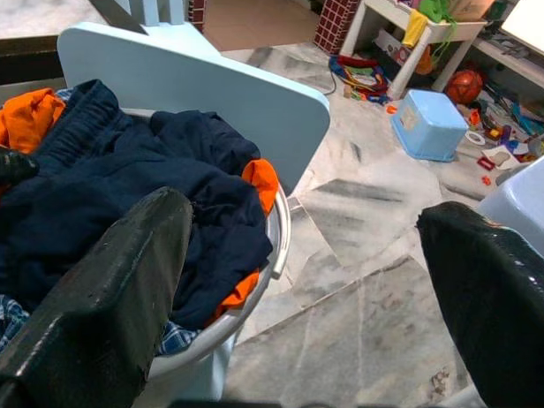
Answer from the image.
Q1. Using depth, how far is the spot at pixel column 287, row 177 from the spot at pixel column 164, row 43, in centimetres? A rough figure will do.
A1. That's roughly 25 cm.

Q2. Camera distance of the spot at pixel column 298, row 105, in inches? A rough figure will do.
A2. Close to 19 in.

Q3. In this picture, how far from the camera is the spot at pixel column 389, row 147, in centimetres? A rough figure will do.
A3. About 156 cm.

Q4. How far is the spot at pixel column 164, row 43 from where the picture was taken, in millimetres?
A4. Close to 471 mm.

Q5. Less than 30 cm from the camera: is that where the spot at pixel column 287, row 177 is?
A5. no

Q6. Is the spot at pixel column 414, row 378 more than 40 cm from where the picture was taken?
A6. yes

